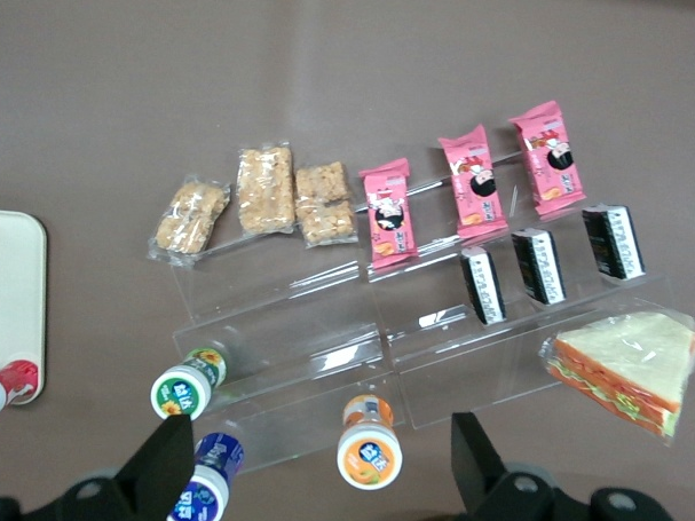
The distance between the lens and the green gum near [190, 384] is 43cm.
Of the spot at pixel [634, 375] and the spot at pixel [508, 331], the one sitting further away is the spot at pixel [508, 331].
The spot at pixel [531, 214] sits 57cm from the camera.
A string stretched from the spot at pixel [531, 214] to the green gum near [190, 384] would measure 45cm.
The spot at pixel [346, 423] and the spot at pixel [108, 151] differ in depth, and the closer of them is the spot at pixel [346, 423].
Measured from the camera, the spot at pixel [80, 72] is 58cm away.
Relative to the camera, the spot at pixel [278, 194] sits at a depth of 55cm.
